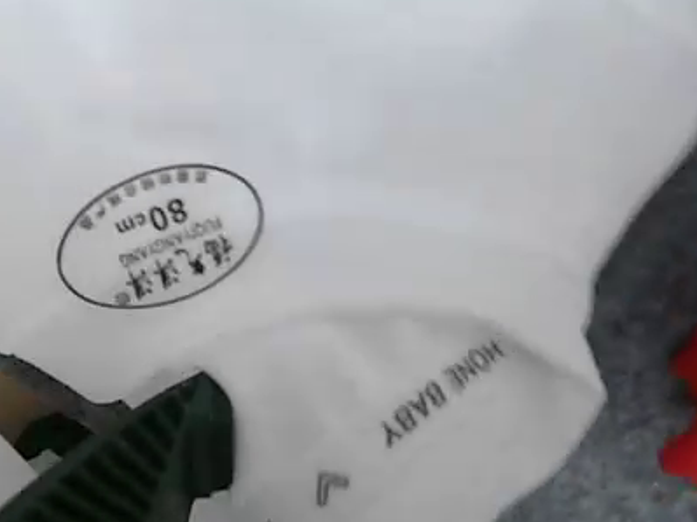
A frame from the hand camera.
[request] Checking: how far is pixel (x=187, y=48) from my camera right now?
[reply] 6 inches.
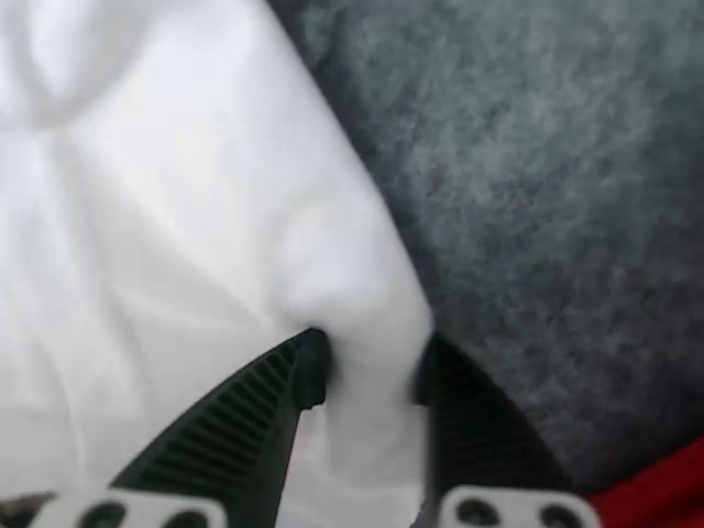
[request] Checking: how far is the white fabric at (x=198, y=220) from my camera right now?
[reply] 4 inches.
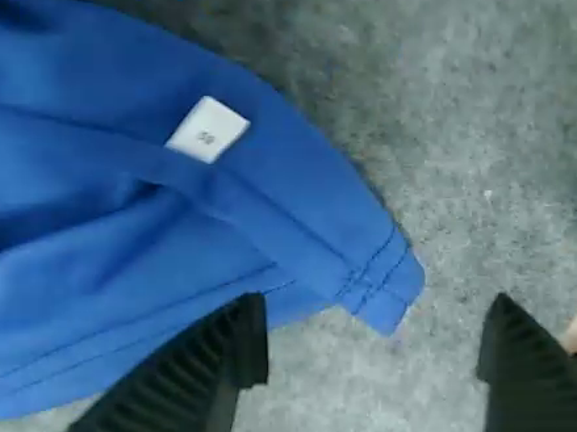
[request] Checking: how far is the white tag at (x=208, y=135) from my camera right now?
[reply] 6 inches.
